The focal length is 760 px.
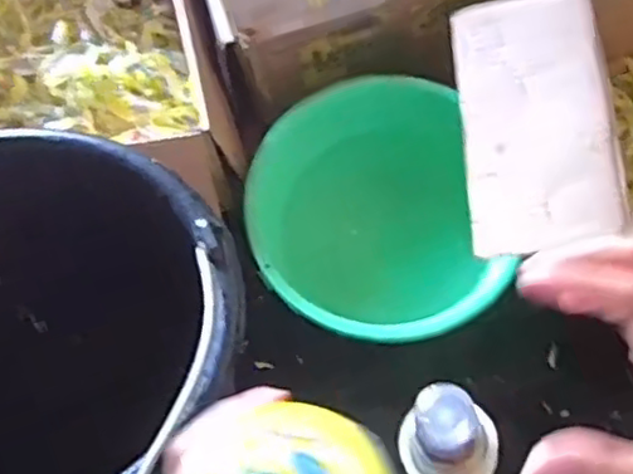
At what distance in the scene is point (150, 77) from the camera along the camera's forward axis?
0.755 metres

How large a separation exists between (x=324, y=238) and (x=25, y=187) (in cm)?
25.2

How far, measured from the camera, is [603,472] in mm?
247

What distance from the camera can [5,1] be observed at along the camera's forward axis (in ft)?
2.734

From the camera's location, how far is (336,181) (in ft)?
2.268

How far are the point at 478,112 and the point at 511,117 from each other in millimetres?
27

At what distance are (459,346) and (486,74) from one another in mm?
229

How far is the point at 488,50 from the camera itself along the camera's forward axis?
0.640 m

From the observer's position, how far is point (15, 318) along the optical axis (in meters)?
0.562

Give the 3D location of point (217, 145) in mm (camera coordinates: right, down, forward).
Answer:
(-76, -71, 652)

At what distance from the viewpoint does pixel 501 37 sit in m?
0.643

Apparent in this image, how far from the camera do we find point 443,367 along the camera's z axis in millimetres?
656

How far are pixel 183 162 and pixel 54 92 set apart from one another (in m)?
0.125

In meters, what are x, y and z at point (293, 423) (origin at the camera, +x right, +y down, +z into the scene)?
(-0.007, 0.069, 0.276)

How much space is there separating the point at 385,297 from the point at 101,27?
1.230 ft

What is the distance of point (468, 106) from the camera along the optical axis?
62.8 cm

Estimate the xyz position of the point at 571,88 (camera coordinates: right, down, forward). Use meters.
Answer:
(0.206, -0.117, 0.604)
